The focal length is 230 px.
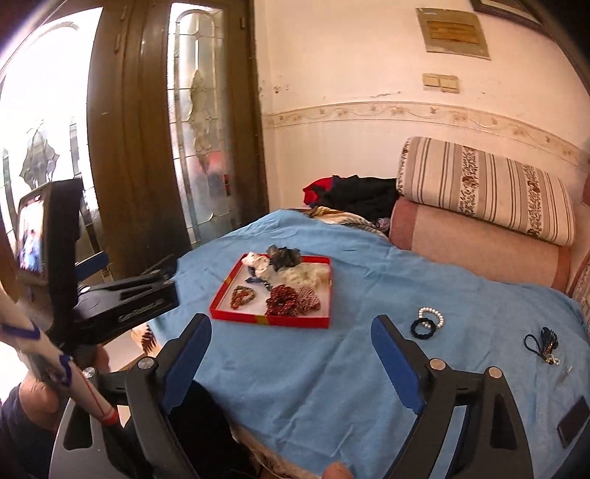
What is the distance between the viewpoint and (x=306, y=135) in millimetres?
1177

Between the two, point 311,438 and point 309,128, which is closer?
point 311,438

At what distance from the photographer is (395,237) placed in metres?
0.791

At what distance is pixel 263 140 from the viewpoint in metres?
1.268

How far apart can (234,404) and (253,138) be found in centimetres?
134.0

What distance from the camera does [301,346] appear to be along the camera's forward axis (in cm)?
40.4

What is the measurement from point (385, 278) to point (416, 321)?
0.584 ft

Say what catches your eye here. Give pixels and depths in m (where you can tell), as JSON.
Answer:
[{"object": "red tray", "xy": [221, 294], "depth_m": 0.531}, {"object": "black hair tie", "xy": [423, 328]}, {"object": "dark tasselled charm", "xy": [545, 342]}]

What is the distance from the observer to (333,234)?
2.703ft

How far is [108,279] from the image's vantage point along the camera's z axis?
79.6cm

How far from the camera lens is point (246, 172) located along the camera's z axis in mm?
1280

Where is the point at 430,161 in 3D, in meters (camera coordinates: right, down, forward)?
(0.493, -0.331, 0.642)

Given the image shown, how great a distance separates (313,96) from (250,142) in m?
0.466

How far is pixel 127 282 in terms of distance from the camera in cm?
13.3

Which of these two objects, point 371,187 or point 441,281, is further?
point 371,187

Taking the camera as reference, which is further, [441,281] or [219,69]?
[219,69]

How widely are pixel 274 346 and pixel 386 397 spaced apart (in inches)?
8.85

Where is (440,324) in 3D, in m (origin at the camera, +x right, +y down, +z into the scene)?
(0.334, 0.155, 0.411)
